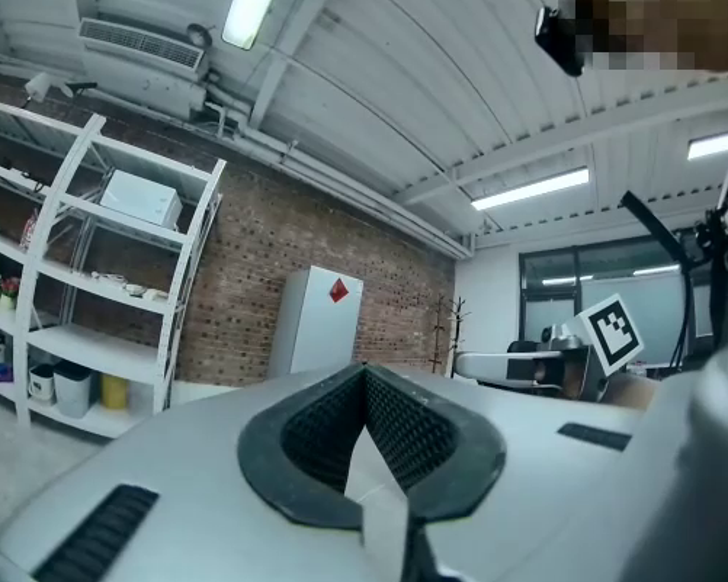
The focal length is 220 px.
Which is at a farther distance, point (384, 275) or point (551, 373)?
point (384, 275)

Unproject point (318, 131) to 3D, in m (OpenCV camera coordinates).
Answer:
(-0.453, -1.588, 1.814)

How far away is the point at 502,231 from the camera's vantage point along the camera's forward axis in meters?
3.321

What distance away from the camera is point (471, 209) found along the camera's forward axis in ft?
9.452

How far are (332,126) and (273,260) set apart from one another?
4.721ft

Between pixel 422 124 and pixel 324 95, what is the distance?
2.935 ft

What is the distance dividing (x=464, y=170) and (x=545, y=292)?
8.331 feet

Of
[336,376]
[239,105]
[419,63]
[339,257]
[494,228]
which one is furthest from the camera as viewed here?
[494,228]

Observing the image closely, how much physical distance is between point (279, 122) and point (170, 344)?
7.546 ft

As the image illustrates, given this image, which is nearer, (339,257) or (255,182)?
(255,182)

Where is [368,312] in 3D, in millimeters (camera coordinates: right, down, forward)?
(54, 272, 2728)

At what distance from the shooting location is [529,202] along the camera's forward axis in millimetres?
2386

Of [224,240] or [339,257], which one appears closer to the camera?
[224,240]

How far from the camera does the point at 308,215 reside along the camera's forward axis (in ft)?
7.308

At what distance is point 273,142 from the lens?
153.8 cm

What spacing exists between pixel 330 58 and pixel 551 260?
13.302ft

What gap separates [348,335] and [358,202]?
153.0cm

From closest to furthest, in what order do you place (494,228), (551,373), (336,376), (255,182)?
(336,376) → (551,373) → (255,182) → (494,228)

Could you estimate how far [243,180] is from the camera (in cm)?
178.3

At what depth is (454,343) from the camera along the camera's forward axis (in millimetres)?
3591

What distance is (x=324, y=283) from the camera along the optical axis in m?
1.669

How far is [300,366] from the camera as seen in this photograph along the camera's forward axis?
1547 millimetres

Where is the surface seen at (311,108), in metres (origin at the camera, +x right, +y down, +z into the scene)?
(-0.475, -1.637, 1.534)
